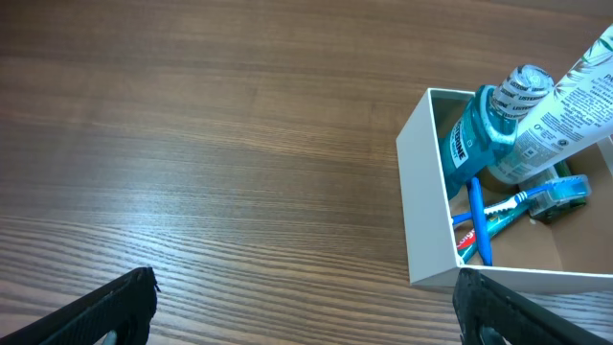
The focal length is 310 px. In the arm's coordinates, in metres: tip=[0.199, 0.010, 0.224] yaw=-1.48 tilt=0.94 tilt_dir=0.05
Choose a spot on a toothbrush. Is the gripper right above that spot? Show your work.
Toothbrush: pixel (510, 204)
Spot straight below the gripper: (288, 319)
Error right in the image ≈ 0.231 m
Error up in the image ≈ 0.111 m
Image right, in the arm's axes = (cos(yaw), sin(yaw)) = (cos(-1.48), sin(-1.48)) = (0.091, -0.996)
Image up, in the arm's axes = (-sin(yaw), cos(yaw)) = (0.996, 0.091)
Move = error right × image right + error up × image up = 0.231 × (0.091, -0.996) + 0.111 × (0.996, 0.091) = (0.132, -0.220) m
Goal = tip + move = (0.199, 0.010) + (0.132, -0.220) = (0.331, -0.210) m
Distance to move = √(0.132² + (-0.220)²) = 0.257 m
Lined up (within 0.02 m)? 0.257 ≥ 0.02, so no
